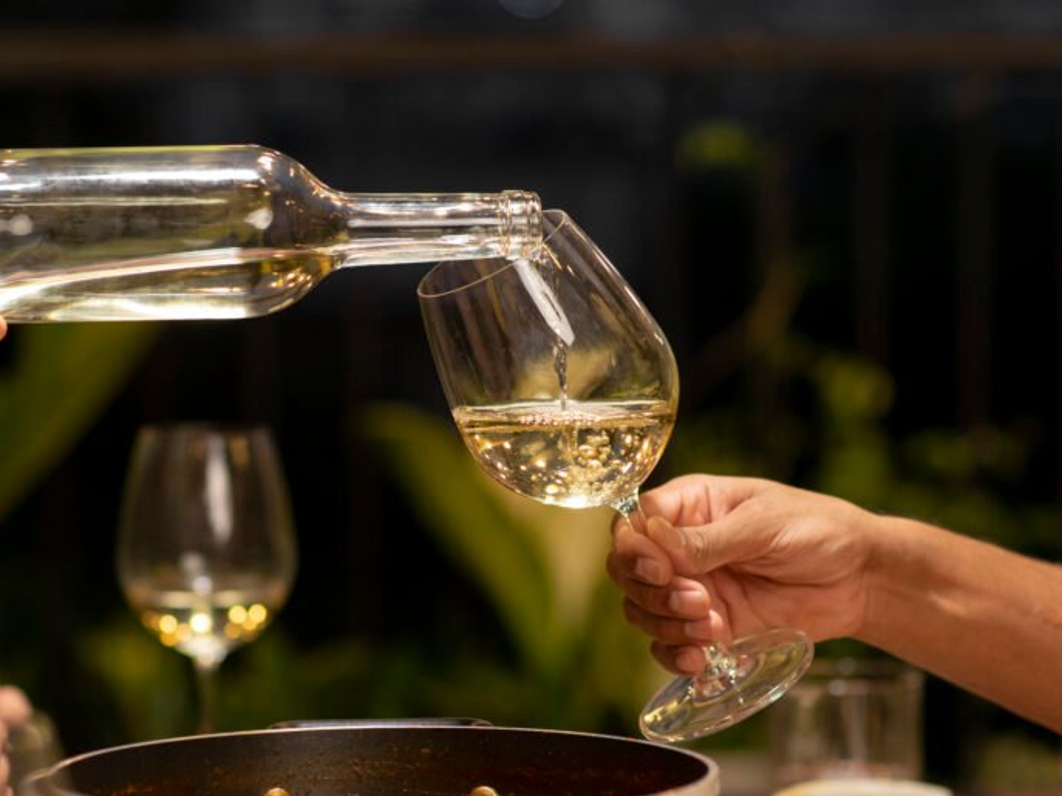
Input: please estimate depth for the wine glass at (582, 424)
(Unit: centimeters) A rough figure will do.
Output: 131 cm
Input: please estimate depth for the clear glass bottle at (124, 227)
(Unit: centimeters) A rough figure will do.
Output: 128 cm
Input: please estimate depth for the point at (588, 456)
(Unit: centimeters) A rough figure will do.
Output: 132 cm
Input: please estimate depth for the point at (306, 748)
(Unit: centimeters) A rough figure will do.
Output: 122 cm
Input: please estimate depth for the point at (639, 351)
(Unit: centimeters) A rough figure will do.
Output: 130 cm
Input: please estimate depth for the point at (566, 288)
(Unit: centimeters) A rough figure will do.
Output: 128 cm
